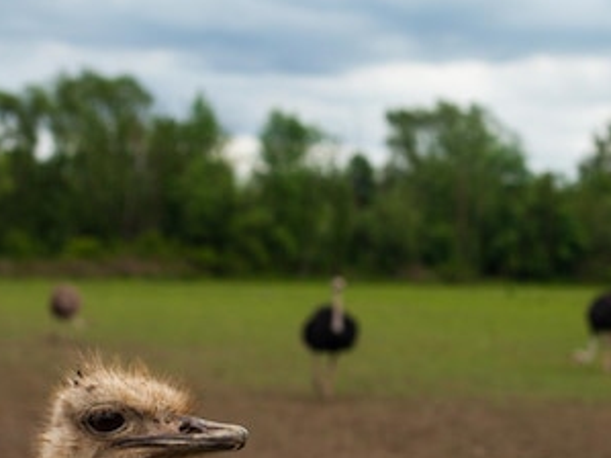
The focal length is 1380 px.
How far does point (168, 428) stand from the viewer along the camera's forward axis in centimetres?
314

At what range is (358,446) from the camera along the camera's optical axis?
1427 cm

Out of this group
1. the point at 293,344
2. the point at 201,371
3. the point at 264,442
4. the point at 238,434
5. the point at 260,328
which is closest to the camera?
the point at 238,434

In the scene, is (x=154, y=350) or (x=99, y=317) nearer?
(x=154, y=350)

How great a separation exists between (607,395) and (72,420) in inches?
634

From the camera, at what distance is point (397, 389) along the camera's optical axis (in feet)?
62.6

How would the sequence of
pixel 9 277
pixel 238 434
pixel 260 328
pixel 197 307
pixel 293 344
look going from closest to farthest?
pixel 238 434 < pixel 293 344 < pixel 260 328 < pixel 197 307 < pixel 9 277

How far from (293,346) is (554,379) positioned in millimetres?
6424

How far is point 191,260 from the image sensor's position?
255 ft

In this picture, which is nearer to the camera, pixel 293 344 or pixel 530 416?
pixel 530 416

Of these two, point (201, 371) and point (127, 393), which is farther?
point (201, 371)

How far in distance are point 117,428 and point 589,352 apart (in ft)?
69.5

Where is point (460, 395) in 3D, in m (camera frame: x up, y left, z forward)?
(-2.22, -2.07, 18.37)

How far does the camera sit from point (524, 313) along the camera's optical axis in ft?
130

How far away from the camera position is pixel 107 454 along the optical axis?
3.08m

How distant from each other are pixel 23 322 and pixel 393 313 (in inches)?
425

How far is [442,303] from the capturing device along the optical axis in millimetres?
46187

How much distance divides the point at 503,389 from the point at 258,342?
8.35m

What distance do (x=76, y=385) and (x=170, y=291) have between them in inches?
1966

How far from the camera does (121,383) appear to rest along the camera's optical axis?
3202mm

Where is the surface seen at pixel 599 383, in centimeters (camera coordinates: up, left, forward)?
(-228, -432, 2008)

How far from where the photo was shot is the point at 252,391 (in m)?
18.5

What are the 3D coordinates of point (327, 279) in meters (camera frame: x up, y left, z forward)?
(-2.67, -1.22, 73.96)
